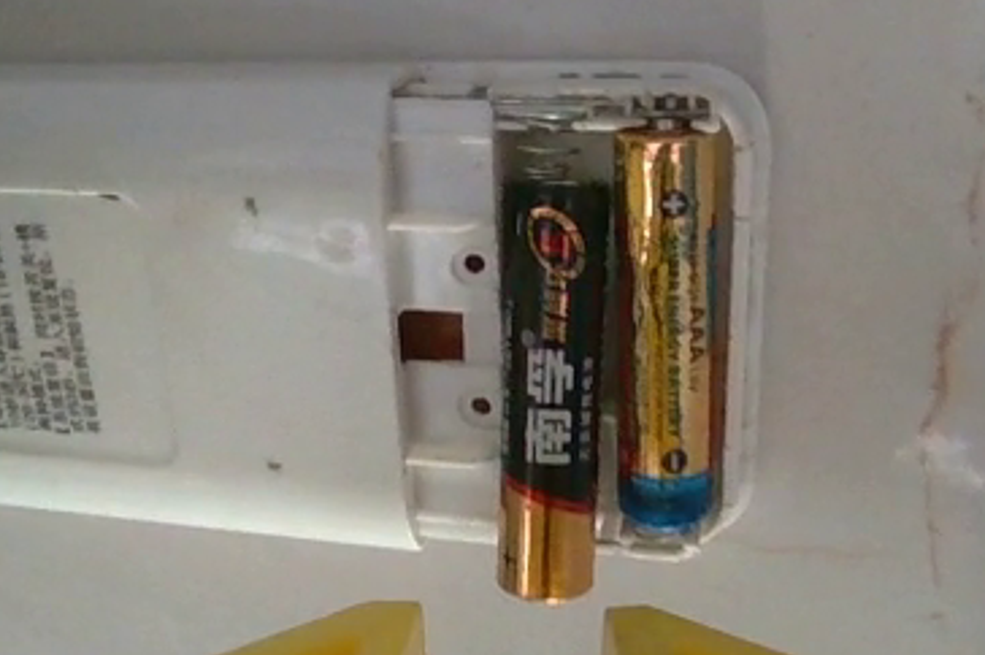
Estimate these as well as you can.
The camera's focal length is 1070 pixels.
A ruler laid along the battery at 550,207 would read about 0.05 m.
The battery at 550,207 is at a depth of 0.10 m.
